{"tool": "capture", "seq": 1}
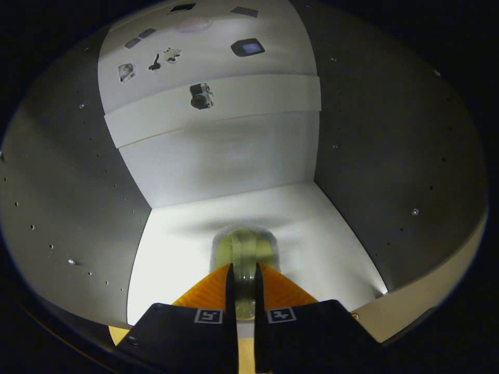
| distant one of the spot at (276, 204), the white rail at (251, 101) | The spot at (276, 204) |
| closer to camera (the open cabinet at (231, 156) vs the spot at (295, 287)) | The spot at (295, 287) |
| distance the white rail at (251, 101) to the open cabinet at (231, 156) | 10 centimeters |
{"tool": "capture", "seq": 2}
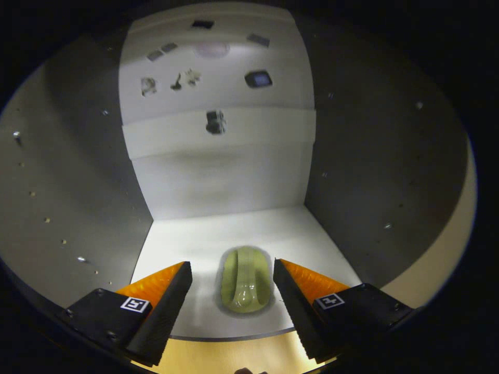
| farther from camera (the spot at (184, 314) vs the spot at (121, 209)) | The spot at (121, 209) |
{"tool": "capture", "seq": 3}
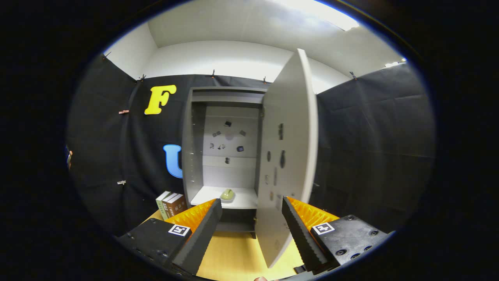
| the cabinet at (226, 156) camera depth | 80 centimeters |
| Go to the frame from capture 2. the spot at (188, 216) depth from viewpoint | 33 centimeters |
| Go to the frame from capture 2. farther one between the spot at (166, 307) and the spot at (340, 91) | The spot at (340, 91) |
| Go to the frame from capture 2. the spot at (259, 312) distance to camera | 15 centimeters |
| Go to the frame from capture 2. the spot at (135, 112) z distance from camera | 21 centimeters |
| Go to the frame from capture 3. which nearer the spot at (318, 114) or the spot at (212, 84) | The spot at (212, 84) |
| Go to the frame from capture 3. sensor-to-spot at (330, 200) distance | 90 centimeters |
